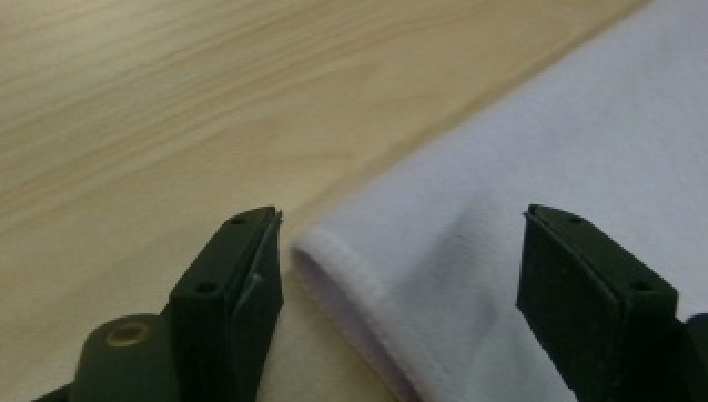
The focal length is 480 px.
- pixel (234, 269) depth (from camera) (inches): 3
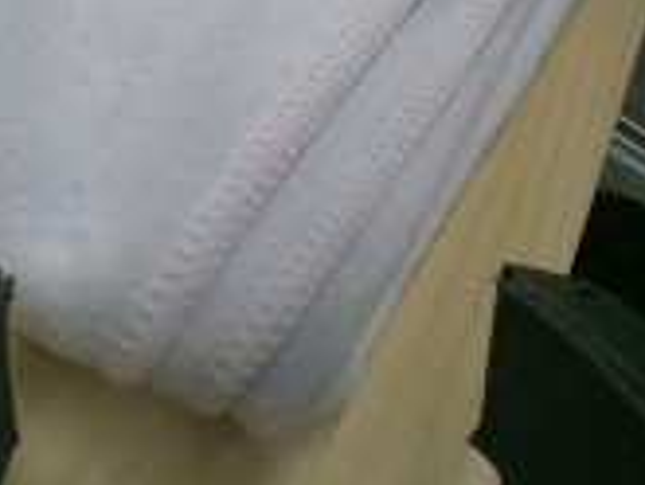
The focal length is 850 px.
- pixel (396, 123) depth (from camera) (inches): 6
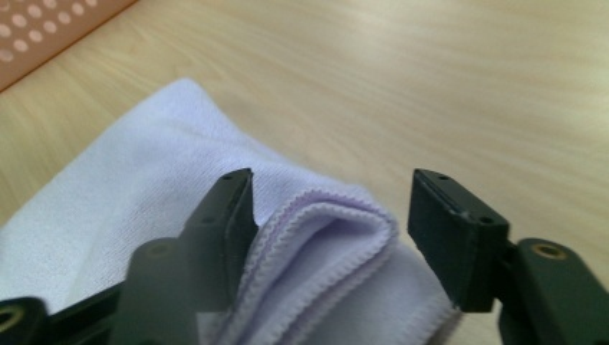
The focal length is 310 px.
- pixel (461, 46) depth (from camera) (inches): 8
